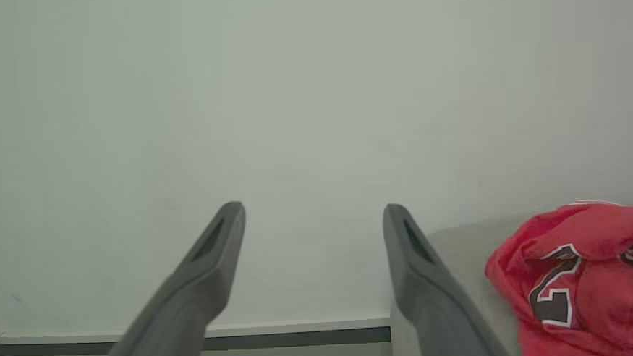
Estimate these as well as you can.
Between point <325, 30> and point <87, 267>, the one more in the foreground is point <325, 30>.
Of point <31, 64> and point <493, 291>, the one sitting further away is point <31, 64>.
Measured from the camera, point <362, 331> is 731 millimeters away.
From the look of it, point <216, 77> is 593 millimeters from the camera.
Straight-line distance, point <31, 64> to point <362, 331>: 810 millimeters.
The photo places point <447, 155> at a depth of 595 millimeters.
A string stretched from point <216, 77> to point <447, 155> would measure 409 millimeters.
